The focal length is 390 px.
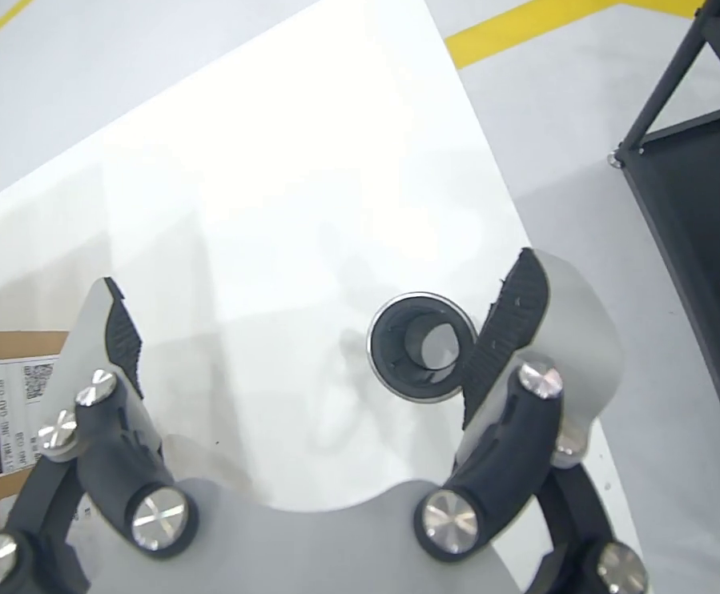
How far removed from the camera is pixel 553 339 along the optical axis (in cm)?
8.3

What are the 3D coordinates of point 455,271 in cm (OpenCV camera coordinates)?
(6.0, -1.6, 25.0)

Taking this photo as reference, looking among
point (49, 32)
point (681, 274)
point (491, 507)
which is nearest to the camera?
point (491, 507)

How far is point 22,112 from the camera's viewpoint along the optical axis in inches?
56.22

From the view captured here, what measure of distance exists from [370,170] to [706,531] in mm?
899

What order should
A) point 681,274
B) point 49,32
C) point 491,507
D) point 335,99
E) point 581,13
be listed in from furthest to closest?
point 49,32 > point 581,13 > point 681,274 > point 335,99 > point 491,507

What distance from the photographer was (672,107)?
2.658 ft

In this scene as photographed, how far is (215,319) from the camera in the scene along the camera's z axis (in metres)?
0.302

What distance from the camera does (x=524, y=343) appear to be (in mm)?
85

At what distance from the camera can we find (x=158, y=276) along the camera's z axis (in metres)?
0.323

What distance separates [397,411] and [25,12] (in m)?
2.607

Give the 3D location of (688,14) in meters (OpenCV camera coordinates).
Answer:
(0.781, -0.659, 0.827)

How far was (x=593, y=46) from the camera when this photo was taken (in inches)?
34.95

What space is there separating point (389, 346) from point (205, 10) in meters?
1.568

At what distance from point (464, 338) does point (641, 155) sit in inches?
33.63

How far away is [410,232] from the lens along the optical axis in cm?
26.1

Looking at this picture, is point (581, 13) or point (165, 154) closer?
point (165, 154)

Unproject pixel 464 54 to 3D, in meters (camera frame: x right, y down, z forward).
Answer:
(0.282, -0.653, 0.981)

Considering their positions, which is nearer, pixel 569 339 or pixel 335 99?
pixel 569 339

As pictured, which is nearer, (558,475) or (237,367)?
(558,475)

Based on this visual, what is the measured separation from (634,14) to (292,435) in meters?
1.213

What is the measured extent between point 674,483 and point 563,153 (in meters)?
0.693

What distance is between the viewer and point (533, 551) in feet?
0.756
